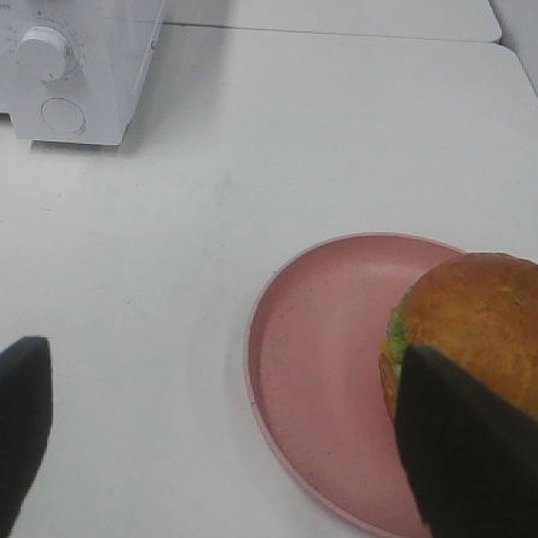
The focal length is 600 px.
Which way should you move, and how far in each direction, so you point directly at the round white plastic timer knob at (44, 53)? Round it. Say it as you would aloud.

Thirteen centimetres to the left / three centimetres up

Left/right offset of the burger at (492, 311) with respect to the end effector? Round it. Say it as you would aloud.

Fourteen centimetres to the right

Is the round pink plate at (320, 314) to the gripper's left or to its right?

Right

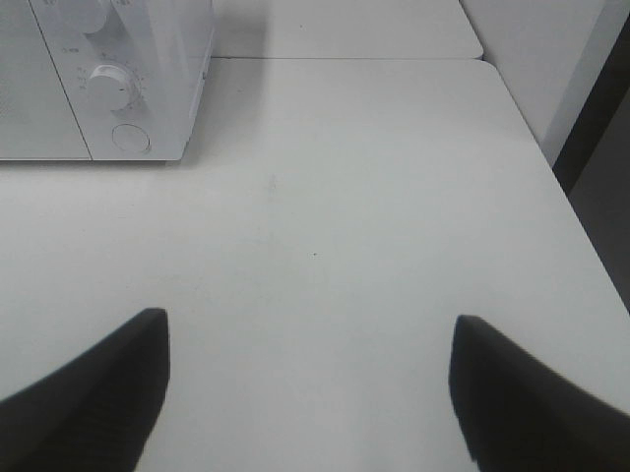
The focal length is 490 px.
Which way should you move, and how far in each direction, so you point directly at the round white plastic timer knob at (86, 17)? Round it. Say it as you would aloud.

Seventeen centimetres to the left / eight centimetres up

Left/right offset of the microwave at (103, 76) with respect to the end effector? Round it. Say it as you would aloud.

Seventeen centimetres to the left

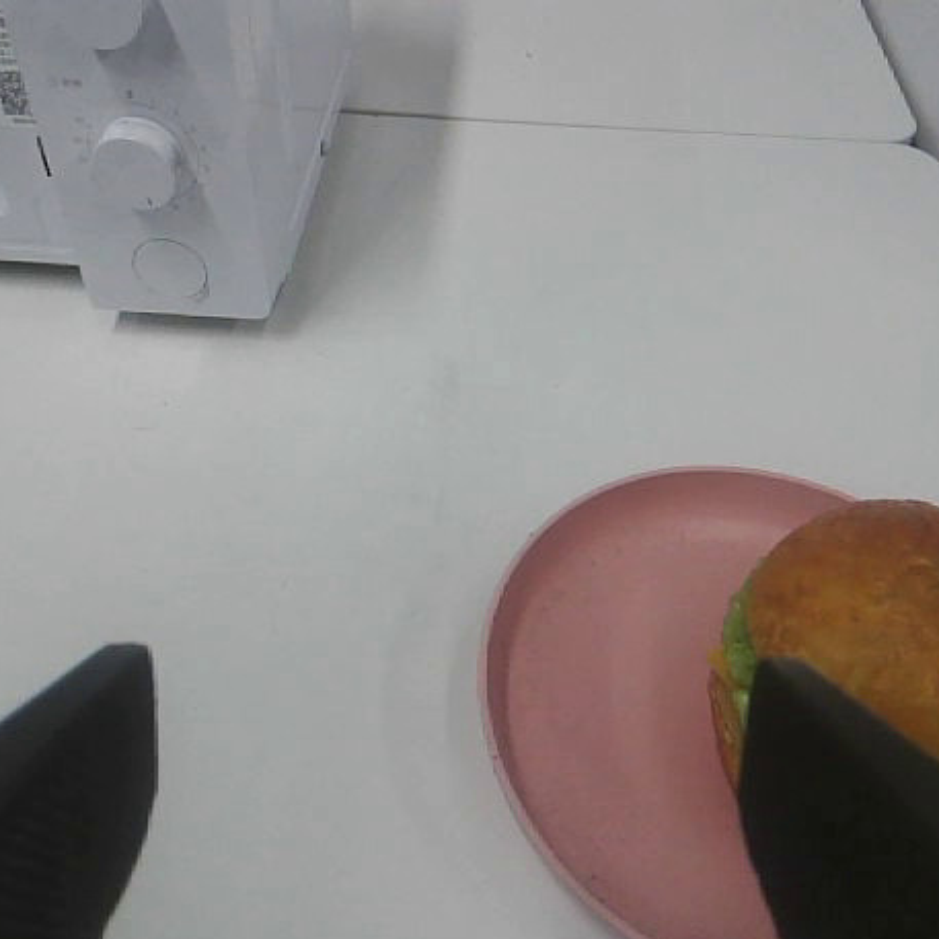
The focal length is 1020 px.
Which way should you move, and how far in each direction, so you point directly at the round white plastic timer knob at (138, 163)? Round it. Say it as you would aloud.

Thirteen centimetres to the left / three centimetres up

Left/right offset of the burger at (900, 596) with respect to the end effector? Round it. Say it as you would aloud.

Fourteen centimetres to the right

